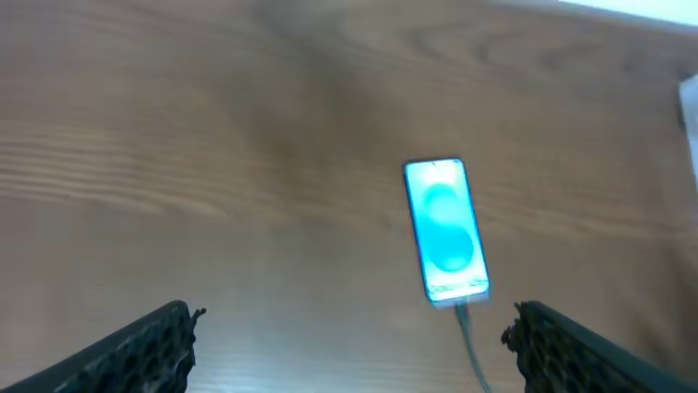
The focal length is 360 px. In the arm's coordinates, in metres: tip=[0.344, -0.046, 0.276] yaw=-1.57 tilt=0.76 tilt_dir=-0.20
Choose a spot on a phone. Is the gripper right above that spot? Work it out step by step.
Phone: pixel (444, 223)
Spot straight below the gripper: (297, 305)
Error right in the image ≈ 0.159 m
Error up in the image ≈ 0.091 m
Image right, in the arm's axes = (cos(yaw), sin(yaw)) = (cos(-1.57), sin(-1.57)) = (0.001, -1.000)
Image up, in the arm's axes = (-sin(yaw), cos(yaw)) = (1.000, 0.001)
Move = error right * image right + error up * image up = 0.159 * (0.001, -1.000) + 0.091 * (1.000, 0.001) = (0.091, -0.159) m
Target = tip + move = (0.344, -0.046) + (0.091, -0.159) = (0.435, -0.205) m
Distance to move = sqrt(0.091^2 + (-0.159)^2) = 0.183 m
Lined up (within 0.02 m)? 0.183 >= 0.02, so no
